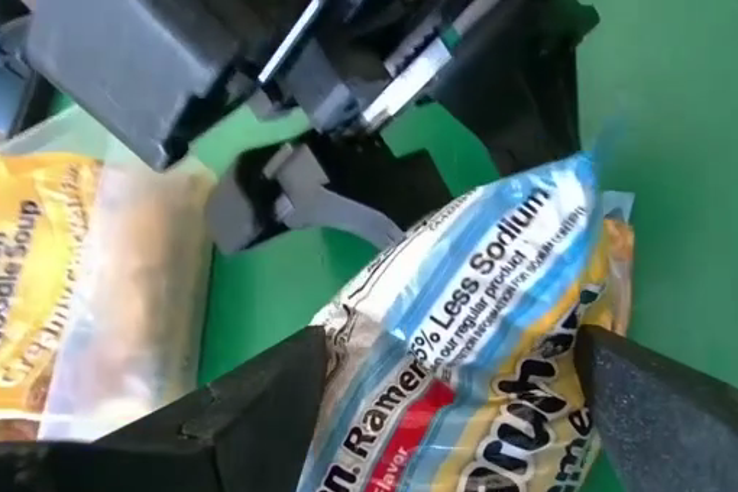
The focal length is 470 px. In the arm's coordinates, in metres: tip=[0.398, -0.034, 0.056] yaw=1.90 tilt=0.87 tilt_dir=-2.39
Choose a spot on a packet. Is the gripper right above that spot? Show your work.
Packet: pixel (456, 440)
Spot straight below the gripper: (453, 347)
Error right in the picture: about 0.000 m
Error up in the picture: about -0.021 m
Picture right, in the arm's axes = (cos(yaw), sin(yaw)) = (cos(1.90), sin(1.90)) = (-0.323, 0.946)
Picture up, in the arm's axes = (-sin(yaw), cos(yaw)) = (-0.946, -0.323)
Move = error right * picture right + error up * picture up = 0.000 * (-0.323, 0.946) + (-0.021) * (-0.946, -0.323) = (0.020, 0.007) m
Target = tip + move = (0.398, -0.034) + (0.020, 0.007) = (0.418, -0.027) m
Distance to move = sqrt(0.020^2 + 0.007^2) = 0.021 m
Lined up (within 0.02 m)? 0.021 >= 0.02, so no
